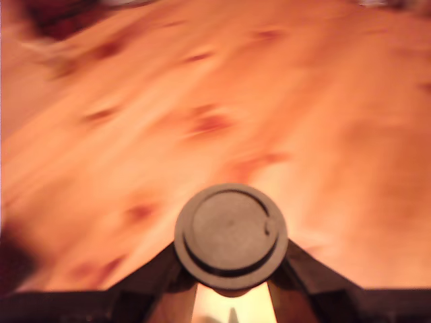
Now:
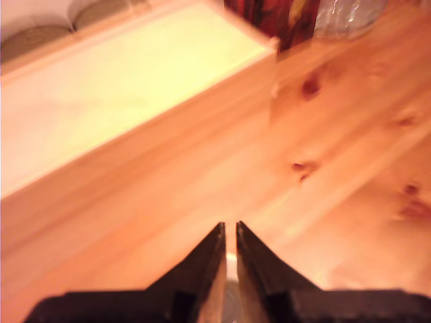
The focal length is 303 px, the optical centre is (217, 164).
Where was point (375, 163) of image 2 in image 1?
[171, 96]
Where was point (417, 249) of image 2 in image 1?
[207, 156]
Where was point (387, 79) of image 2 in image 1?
[184, 27]
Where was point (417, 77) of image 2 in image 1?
[211, 20]
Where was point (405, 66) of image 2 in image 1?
[201, 14]
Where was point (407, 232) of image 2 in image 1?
[198, 145]
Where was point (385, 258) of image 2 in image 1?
[177, 172]
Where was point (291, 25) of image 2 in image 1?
out of view
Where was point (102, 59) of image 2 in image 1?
out of view
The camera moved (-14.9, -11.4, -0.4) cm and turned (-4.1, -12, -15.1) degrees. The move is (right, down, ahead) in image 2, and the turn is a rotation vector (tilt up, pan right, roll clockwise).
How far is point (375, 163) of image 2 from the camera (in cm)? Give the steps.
Same point in image 1: (171, 96)
Lens distortion: small
Without the rotation = (171, 96) rotated by (4.1, 12, 15.1) degrees = (256, 72)
Parallax in x = 256 - 375 = -119 px
Pixels from centre = 256 - 217 = 39 px
Depth = (focal length * move right - pixels from centre * move ahead) / parallax = (303 * (-14.9) - 39 * (-0.4)) / (-119) = (-4514.7 - (-15.6)) / (-119) = -4499.1 / (-119) = 37.8 cm
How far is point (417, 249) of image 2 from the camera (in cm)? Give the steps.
Same point in image 1: (207, 156)
Lens distortion: small
Without the rotation = (207, 156) rotated by (4.1, 12, 15.1) degrees = (276, 140)
Parallax in x = 276 - 417 = -141 px
Pixels from centre = 276 - 217 = 59 px
Depth = (focal length * move right - pixels from centre * move ahead) / parallax = (303 * (-14.9) - 59 * (-0.4)) / (-141) = (-4514.7 - (-23.6)) / (-141) = -4491.1 / (-141) = 31.9 cm
